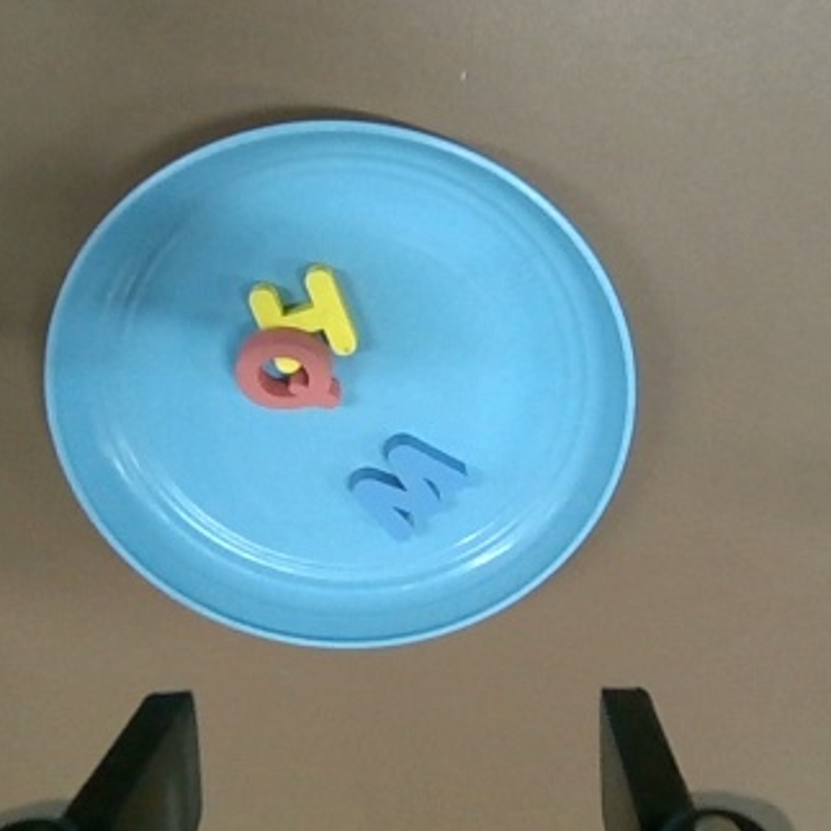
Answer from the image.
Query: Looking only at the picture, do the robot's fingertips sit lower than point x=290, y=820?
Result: No.
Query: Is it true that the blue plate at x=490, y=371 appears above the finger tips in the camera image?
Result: Yes.
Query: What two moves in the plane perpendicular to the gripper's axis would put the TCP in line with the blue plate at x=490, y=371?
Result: 2.2 cm right, 3.4 cm up.
